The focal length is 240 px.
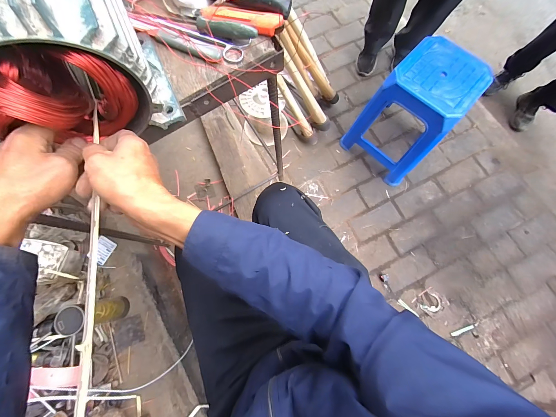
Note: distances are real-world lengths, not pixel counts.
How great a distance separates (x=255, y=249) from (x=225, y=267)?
37 millimetres

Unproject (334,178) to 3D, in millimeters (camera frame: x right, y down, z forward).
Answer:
(279, -151, 1205)

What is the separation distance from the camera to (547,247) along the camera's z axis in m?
1.113

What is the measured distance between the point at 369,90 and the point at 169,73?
4.181 feet

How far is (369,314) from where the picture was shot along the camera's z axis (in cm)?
22.8

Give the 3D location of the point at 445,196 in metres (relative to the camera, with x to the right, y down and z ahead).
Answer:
(0.821, -0.057, 1.193)

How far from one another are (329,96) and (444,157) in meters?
0.683

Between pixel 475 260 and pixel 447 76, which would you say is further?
pixel 475 260

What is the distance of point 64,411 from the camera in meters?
0.612

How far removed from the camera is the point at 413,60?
0.866 metres

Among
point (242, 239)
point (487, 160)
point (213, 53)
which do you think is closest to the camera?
point (242, 239)

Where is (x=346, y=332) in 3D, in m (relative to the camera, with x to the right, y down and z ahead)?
(0.063, 0.115, 0.225)

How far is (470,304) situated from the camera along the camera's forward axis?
3.369ft

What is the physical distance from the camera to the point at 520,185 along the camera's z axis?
1279mm

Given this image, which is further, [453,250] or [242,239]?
[453,250]

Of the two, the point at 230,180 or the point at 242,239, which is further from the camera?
the point at 230,180

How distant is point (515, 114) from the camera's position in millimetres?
1694

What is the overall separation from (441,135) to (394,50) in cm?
87.5

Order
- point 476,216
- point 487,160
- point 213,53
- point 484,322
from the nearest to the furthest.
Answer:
point 213,53 → point 484,322 → point 476,216 → point 487,160

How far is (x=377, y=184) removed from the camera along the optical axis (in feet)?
3.906

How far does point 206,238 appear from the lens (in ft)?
0.811

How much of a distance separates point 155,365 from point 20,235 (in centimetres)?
62.9

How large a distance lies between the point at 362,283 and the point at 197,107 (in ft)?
1.181
